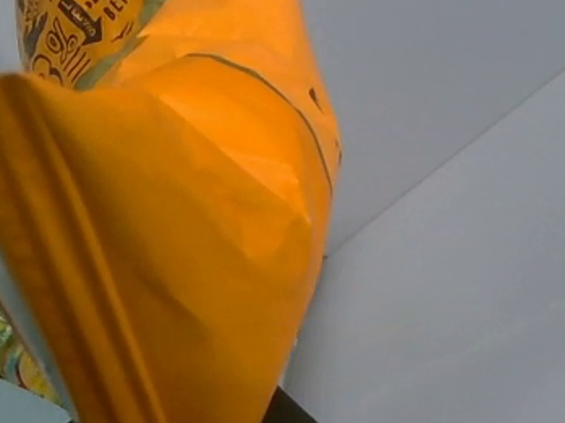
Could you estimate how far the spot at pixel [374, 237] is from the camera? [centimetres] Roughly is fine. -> Approx. 74 centimetres
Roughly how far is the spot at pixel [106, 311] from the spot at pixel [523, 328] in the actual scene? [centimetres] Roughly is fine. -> Approx. 45 centimetres
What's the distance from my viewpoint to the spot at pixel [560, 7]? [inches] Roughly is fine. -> Approx. 22 inches
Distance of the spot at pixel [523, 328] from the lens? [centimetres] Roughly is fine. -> Approx. 46 centimetres
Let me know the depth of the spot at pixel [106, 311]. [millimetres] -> Approx. 59 millimetres
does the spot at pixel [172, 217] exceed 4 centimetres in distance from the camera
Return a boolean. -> True
